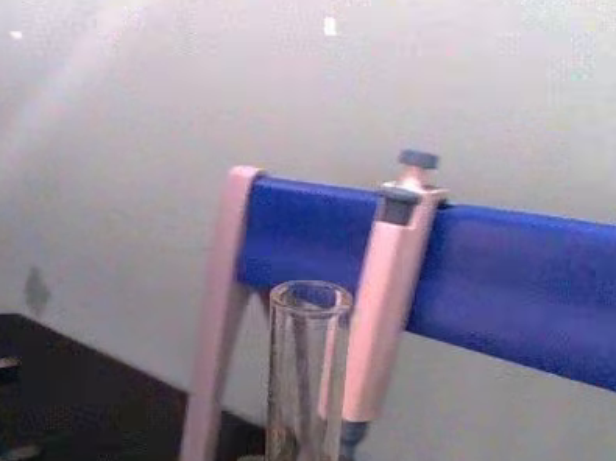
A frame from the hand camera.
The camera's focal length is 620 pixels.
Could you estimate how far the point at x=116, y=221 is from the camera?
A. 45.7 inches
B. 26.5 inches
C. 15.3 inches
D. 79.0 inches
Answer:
B
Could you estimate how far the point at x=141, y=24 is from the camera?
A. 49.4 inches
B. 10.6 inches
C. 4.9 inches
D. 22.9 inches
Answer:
D
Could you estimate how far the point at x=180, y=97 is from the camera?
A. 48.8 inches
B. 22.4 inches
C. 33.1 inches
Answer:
B
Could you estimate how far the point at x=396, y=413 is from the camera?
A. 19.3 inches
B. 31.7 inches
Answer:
A
